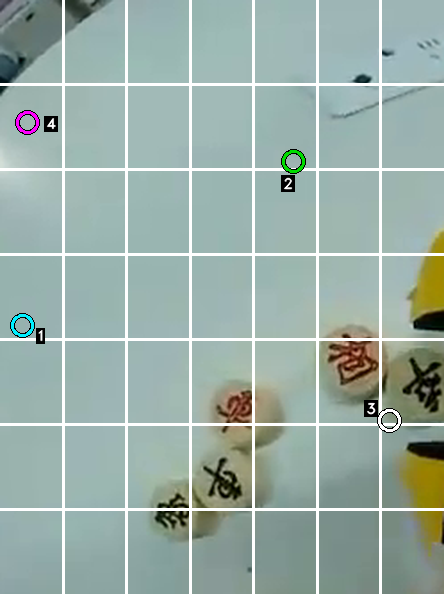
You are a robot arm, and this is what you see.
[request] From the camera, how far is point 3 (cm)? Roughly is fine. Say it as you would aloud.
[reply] Twelve centimetres.
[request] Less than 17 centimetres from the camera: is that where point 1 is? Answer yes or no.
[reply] No.
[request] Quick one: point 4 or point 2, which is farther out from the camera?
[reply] Point 4.
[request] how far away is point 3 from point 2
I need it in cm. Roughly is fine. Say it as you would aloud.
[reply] Thirteen centimetres.
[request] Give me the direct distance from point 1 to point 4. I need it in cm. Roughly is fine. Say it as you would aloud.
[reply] Thirty-one centimetres.
